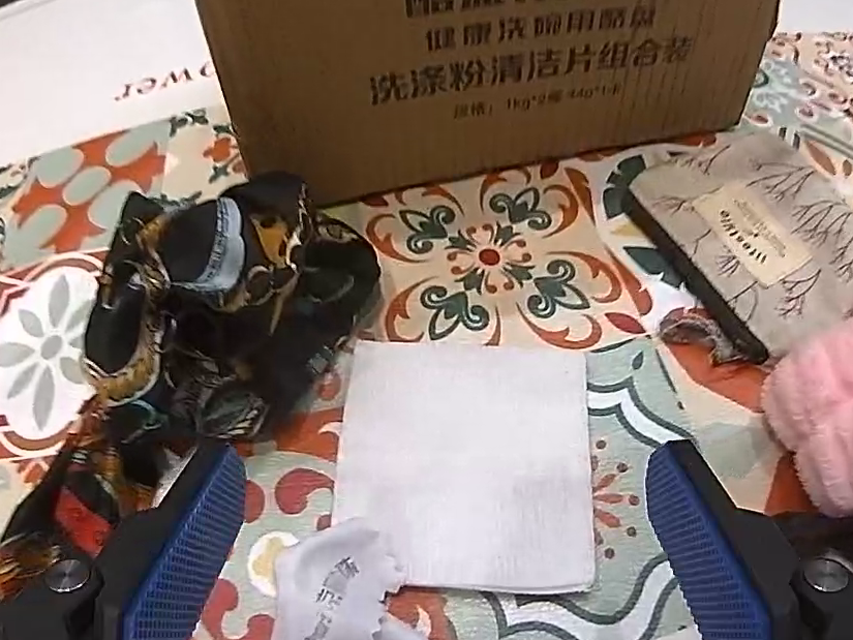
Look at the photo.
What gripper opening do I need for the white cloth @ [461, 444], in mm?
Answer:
78 millimetres
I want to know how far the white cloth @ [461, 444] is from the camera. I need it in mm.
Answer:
193 millimetres
